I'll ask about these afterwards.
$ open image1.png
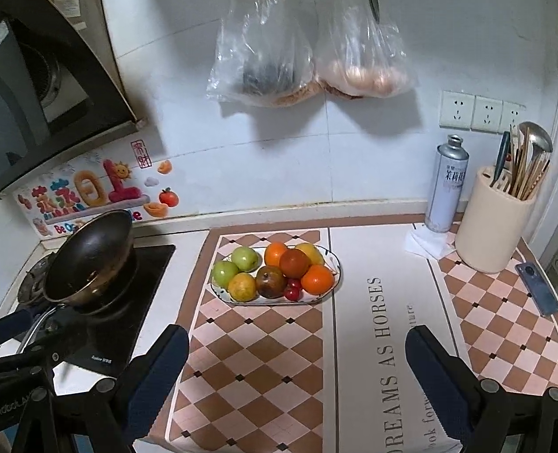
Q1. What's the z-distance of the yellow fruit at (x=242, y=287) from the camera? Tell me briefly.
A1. The yellow fruit at (x=242, y=287) sits about 20.0 inches away.

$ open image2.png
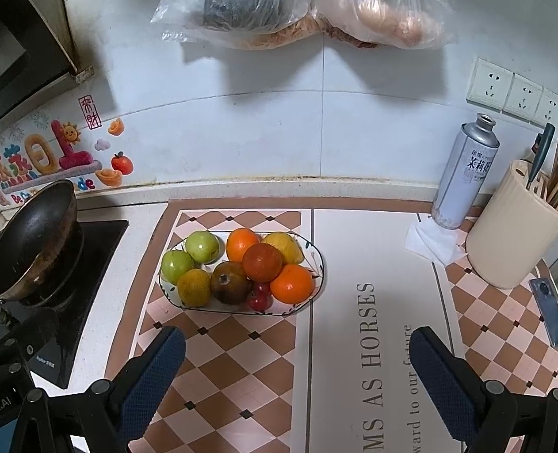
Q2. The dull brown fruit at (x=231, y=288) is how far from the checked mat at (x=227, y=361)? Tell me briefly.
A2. I get 4.2 inches.

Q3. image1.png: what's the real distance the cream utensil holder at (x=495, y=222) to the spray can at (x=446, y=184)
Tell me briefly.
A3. Straight line: 5.8 inches.

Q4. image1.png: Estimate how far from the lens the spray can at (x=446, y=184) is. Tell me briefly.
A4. It's roughly 20.8 inches from the lens.

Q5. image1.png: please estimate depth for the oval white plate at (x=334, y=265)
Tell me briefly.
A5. The camera is 22.0 inches from the oval white plate at (x=334, y=265).

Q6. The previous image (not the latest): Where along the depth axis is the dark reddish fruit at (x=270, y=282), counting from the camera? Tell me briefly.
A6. 19.7 inches from the camera.

